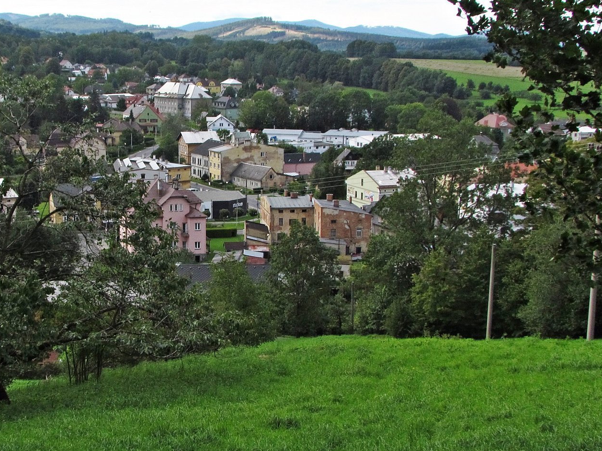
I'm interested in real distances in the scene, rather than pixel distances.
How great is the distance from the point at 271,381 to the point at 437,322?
22.7 m

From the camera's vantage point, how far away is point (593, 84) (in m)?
7.38

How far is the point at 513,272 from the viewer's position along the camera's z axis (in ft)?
121

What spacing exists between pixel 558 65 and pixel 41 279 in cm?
1133

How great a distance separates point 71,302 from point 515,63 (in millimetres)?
9986

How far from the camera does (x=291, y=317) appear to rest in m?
40.2

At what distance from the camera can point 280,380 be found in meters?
15.2

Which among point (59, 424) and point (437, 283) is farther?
point (437, 283)

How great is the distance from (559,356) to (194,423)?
962 centimetres

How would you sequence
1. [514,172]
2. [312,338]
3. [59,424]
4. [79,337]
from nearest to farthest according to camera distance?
[59,424] → [79,337] → [312,338] → [514,172]

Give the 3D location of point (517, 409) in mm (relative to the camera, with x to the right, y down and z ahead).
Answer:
(3289, 2830, 11561)

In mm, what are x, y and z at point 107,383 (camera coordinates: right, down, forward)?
(-4168, 3409, 15453)

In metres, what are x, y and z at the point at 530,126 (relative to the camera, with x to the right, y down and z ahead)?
(2.18, -0.94, 7.47)

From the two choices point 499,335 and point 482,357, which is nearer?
point 482,357

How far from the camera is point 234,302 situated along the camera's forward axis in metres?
32.6

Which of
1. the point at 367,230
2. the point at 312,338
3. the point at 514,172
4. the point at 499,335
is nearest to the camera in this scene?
the point at 312,338

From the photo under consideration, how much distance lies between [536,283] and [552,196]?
1070 inches

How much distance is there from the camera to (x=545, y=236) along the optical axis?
34220 millimetres

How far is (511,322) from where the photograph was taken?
1455 inches

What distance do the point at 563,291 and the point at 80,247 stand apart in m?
22.5

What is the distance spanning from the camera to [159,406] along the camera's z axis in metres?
12.3

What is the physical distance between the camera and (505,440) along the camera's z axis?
30.7 feet

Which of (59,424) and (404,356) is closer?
(59,424)
